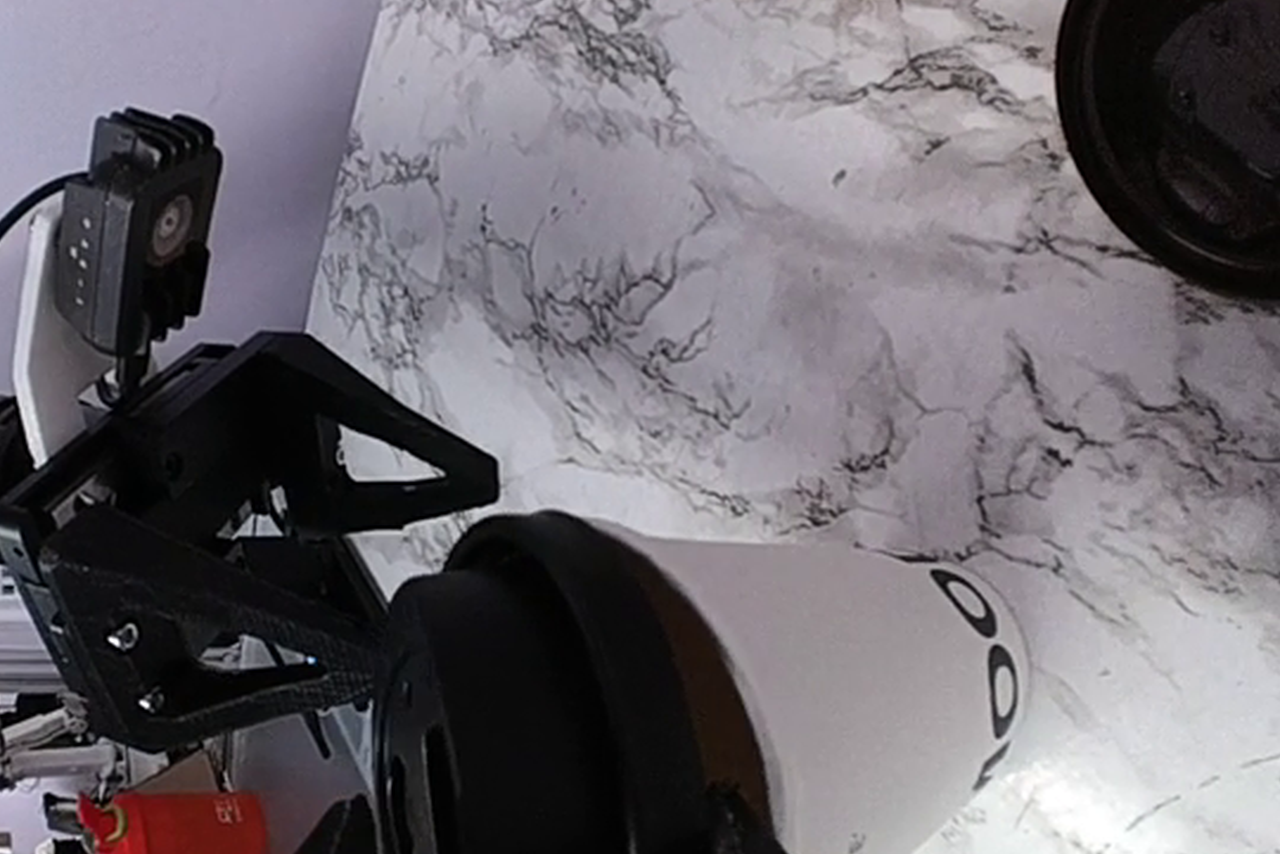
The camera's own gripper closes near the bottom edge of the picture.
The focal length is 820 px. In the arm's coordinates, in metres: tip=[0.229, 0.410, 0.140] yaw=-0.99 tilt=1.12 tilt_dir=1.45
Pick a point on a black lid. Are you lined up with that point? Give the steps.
Black lid: pixel (1179, 51)
Spot straight below the gripper: (997, 690)
Gap right in the image: about 0.069 m
Gap up in the image: about 0.133 m
Image right, in the arm's axes = (cos(yaw), sin(yaw)) = (cos(-0.99), sin(-0.99)) = (0.549, -0.836)
Image up, in the arm's axes = (-sin(yaw), cos(yaw)) = (0.836, 0.549)
Move = gap right * image right + gap up * image up = 0.069 * (0.549, -0.836) + 0.133 * (0.836, 0.549) = (0.149, 0.015) m
Target = tip + move = (0.229, 0.410) + (0.149, 0.015) = (0.378, 0.425) m
Length of the move = sqrt(0.149^2 + 0.015^2) = 0.150 m
Lined up (within 0.02 m)? 0.150 >= 0.02, so no
